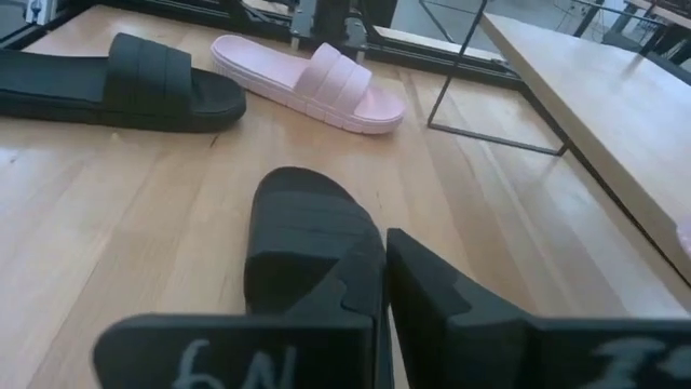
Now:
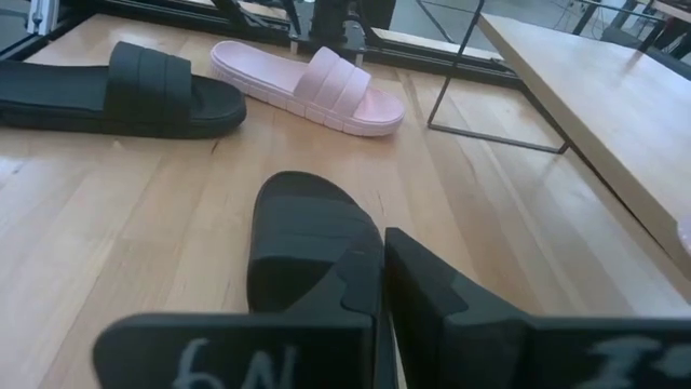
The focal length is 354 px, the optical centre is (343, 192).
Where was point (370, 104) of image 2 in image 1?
[371, 101]
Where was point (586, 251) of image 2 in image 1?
[583, 253]
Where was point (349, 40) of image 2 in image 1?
[350, 37]
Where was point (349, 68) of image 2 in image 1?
[350, 65]
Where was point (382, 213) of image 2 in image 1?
[381, 211]
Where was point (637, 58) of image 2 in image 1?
[638, 62]
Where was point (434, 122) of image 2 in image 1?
[434, 121]
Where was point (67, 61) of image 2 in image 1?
[66, 51]
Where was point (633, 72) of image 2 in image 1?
[634, 76]
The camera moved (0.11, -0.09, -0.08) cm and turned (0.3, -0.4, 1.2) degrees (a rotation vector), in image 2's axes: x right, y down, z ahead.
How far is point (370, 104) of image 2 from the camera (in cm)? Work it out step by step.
In image 1: (371, 101)
Lens distortion: small
Without the rotation = (371, 101) rotated by (-0.3, 0.4, -1.2) degrees = (372, 102)
Disparity in x = 372 - 370 = 2 px, too small to triangulate
Depth ≈ 42.3 cm
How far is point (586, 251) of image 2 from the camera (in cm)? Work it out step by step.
In image 1: (583, 253)
Lens distortion: small
Without the rotation = (583, 253) rotated by (-0.3, 0.4, -1.2) degrees = (588, 250)
Disparity in x = 588 - 586 = 2 px, too small to triangulate
Depth ≈ 34.7 cm
